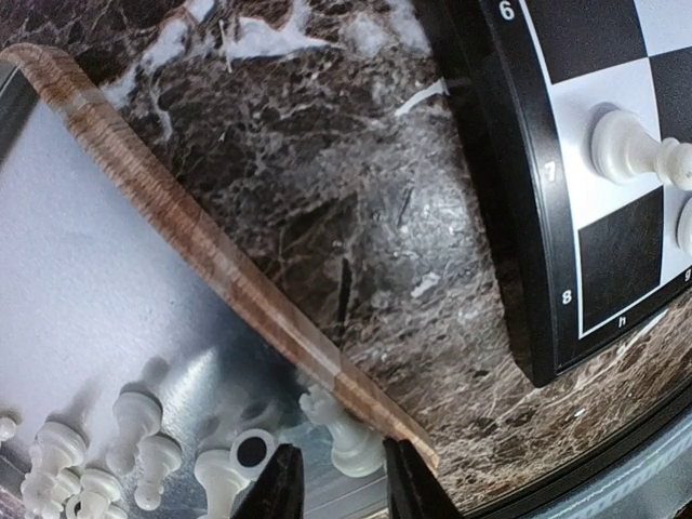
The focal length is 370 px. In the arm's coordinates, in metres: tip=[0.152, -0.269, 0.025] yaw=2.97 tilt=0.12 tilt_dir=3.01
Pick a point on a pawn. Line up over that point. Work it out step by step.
Pawn: pixel (159, 453)
Where the gripper would land: (345, 457)
Error right in the image ≈ -0.058 m
Error up in the image ≈ -0.008 m
Image right, in the arm's axes = (cos(yaw), sin(yaw)) = (cos(2.97), sin(2.97)) = (-0.985, 0.171)
Image up, in the arm's axes = (-sin(yaw), cos(yaw)) = (-0.171, -0.985)
Move = error right × image right + error up × image up = -0.058 × (-0.985, 0.171) + (-0.008) × (-0.171, -0.985) = (0.058, -0.002) m
Target = tip + move = (0.152, -0.269) + (0.058, -0.002) = (0.210, -0.271) m
Distance to move = √(0.058² + (-0.002)²) = 0.058 m
Lined up to begin with (within 0.02 m)? 0.058 ≥ 0.02, so no
